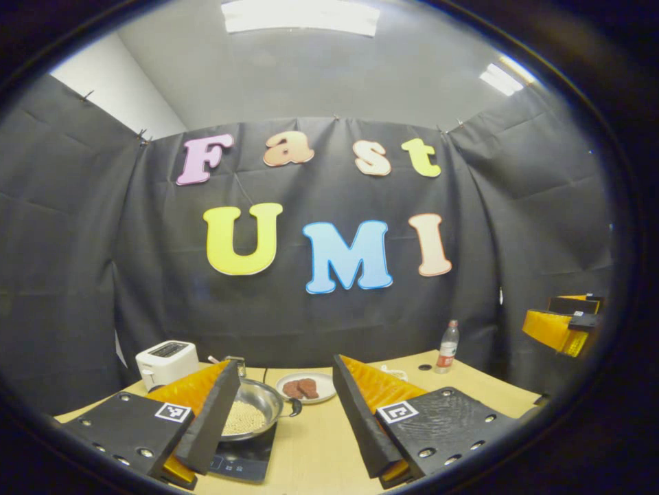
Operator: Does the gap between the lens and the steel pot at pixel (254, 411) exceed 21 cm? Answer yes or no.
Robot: yes
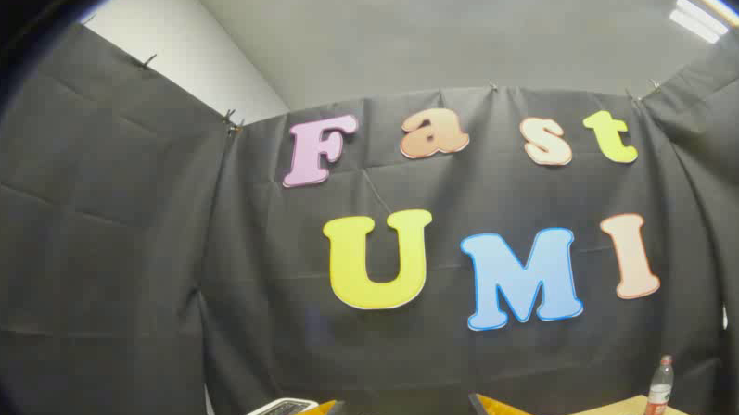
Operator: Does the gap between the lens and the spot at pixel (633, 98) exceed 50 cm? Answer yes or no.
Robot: yes
